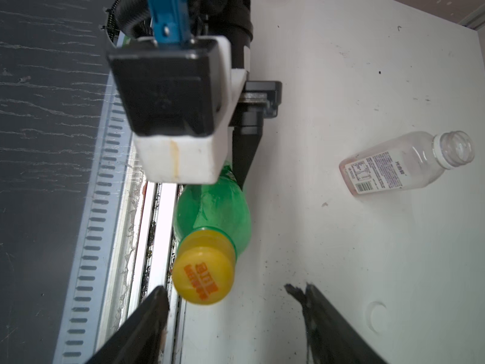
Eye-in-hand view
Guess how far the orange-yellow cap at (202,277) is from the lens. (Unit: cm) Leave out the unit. 9.2
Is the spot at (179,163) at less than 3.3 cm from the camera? No.
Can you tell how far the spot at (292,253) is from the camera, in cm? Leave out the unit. 32.4
